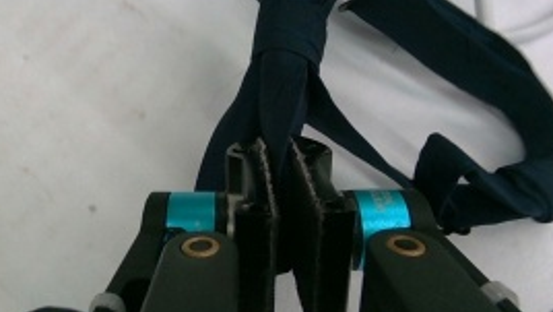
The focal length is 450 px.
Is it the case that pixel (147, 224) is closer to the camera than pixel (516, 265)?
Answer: yep
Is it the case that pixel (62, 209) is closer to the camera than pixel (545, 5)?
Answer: yep
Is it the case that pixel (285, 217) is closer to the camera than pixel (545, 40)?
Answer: yep
